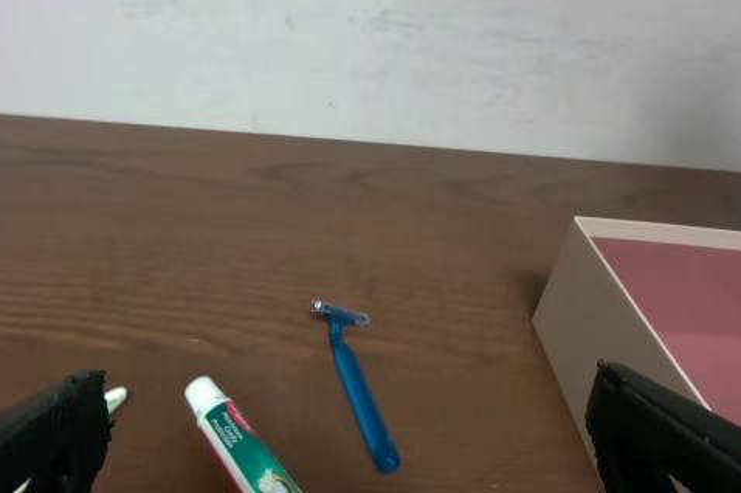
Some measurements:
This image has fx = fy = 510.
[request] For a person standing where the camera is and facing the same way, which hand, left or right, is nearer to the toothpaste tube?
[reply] left
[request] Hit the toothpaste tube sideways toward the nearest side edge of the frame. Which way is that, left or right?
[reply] left
